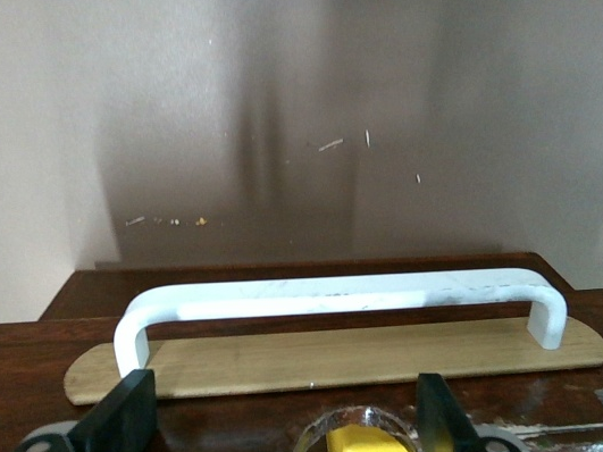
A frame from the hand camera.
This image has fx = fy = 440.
Of pixel (516, 226) and the white handle near (345, 295), the more distant from the viewpoint is pixel (516, 226).
The nearer to the camera, of pixel (189, 388) and pixel (176, 204), is pixel (189, 388).
Between pixel (492, 274) and pixel (76, 151), the greater distance from the camera belongs to pixel (76, 151).
